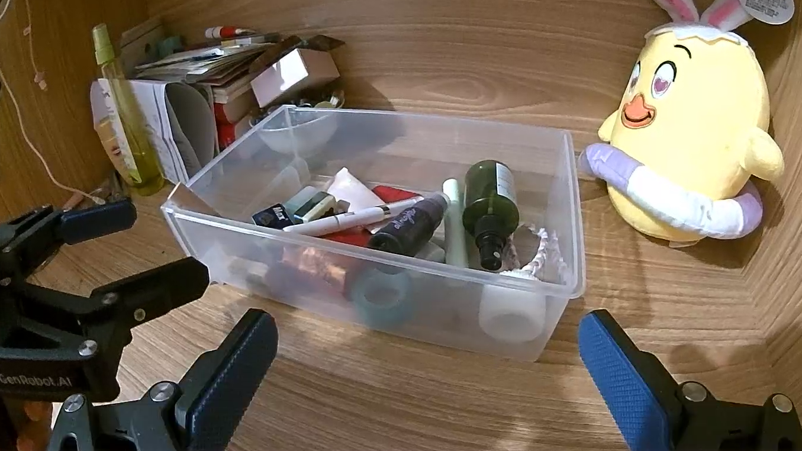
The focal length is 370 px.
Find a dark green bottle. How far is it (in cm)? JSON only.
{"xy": [489, 216], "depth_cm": 25.1}
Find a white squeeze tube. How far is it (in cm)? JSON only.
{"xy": [453, 186], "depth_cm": 30.4}
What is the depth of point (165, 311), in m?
0.113
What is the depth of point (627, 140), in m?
0.241
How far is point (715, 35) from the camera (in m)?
0.178
